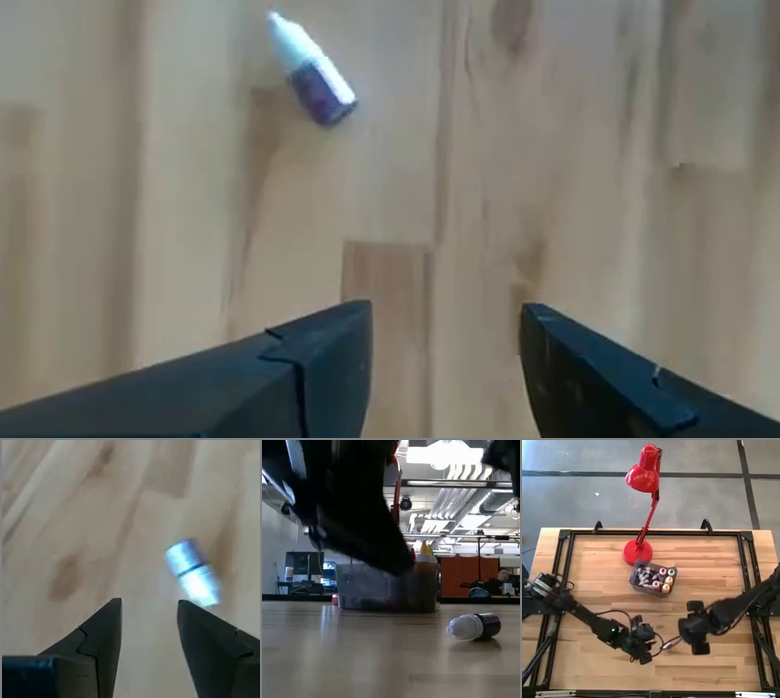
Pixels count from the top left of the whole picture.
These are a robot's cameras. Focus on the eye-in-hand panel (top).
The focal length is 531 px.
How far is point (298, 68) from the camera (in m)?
0.225
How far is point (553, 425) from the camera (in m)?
0.088
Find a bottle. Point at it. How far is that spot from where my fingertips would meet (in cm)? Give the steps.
Where the fingertips would meet: at (452, 324), depth: about 10.9 cm
Bottle: at (312, 65), depth: about 22.4 cm
Ahead = object depth - fingertip depth = 22.4 - 10.9 = 11.5 cm
Right of the fingertips: about -4.8 cm
Down from the fingertips: about -9.0 cm
Total distance = sqrt(ahead^2 + right^2 + down^2) = sqrt(11.5^2 + (-4.8)^2 + (-9.0)^2) = 15.4 cm
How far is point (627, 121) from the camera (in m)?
0.241
